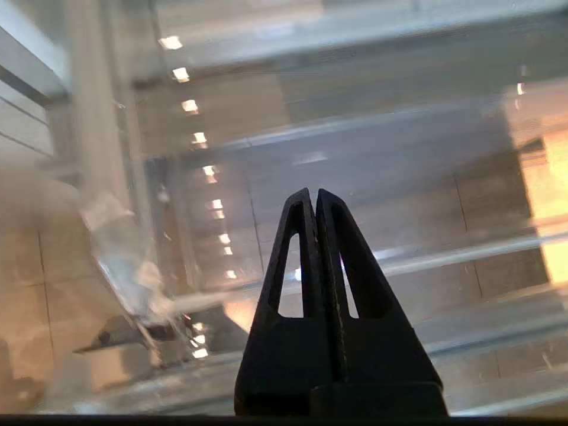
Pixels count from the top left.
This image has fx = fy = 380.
the surface at (x=49, y=23)/the surface at (x=420, y=51) farther from lens:
The surface at (x=420, y=51)
depth reading for the surface at (x=455, y=35):
337 mm
the surface at (x=515, y=23) range from camera:
342 mm
